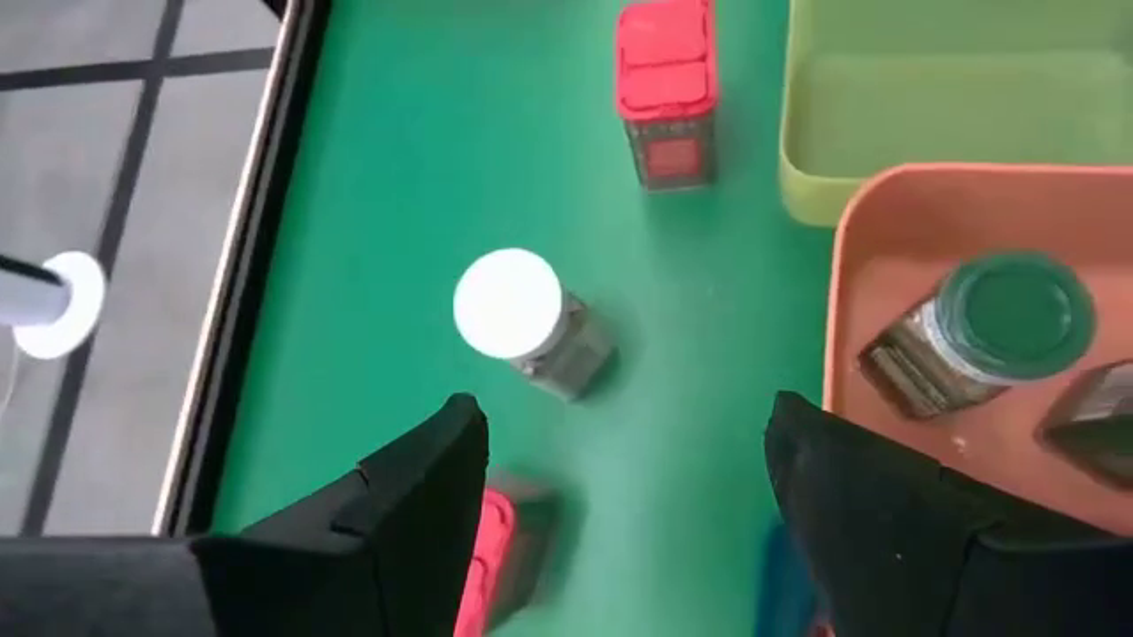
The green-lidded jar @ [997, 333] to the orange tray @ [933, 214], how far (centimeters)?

The green-lidded jar @ [997, 333] and the orange tray @ [933, 214] sit about 10cm from each other.

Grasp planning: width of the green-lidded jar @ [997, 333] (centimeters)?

From the image, the width of the green-lidded jar @ [997, 333] is estimated at 4cm.

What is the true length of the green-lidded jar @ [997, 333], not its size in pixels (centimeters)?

Taking its longest dimension, the green-lidded jar @ [997, 333] measures about 10cm.

